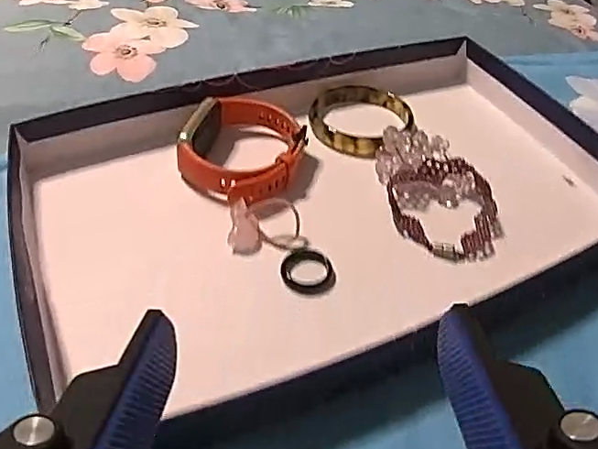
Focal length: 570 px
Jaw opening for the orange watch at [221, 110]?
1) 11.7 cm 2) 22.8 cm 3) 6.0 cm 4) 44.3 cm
3
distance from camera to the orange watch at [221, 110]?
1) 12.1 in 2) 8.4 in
1
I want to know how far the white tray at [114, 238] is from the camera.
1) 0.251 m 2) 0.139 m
1
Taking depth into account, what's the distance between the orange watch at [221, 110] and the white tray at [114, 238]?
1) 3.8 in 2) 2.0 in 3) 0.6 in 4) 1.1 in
1
